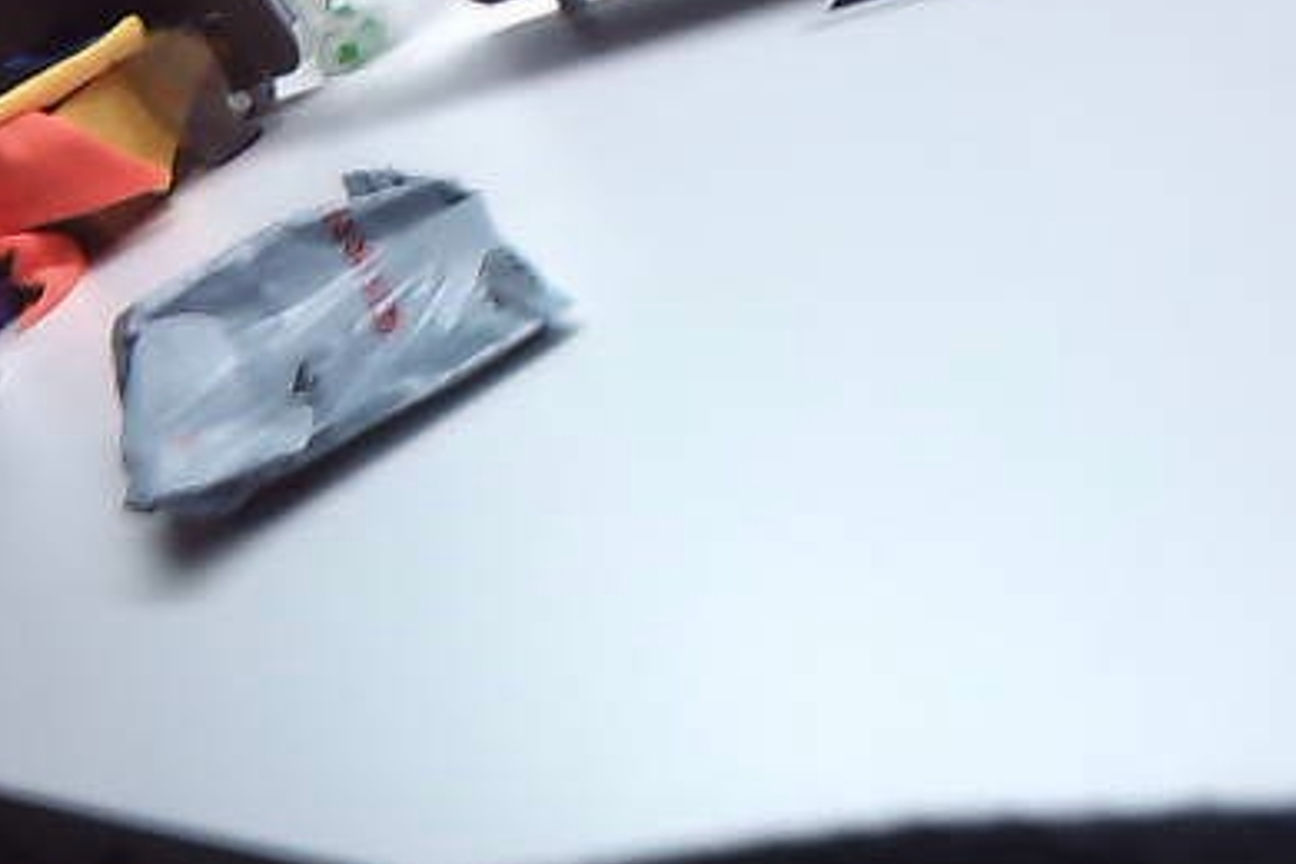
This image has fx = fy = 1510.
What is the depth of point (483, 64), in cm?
113.9
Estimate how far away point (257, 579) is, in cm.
66.7
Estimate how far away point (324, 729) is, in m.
0.550
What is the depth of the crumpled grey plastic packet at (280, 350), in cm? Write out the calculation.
Physical span ≈ 21.5 cm
Opposite edges: (120, 441), (496, 229)
Span in the image = √((496 - 120)² + (441 - 229)²) = 432 px
Depth = focal length × physical span / span in the image = 1510 × 21.5 / 432 = 75.2 cm
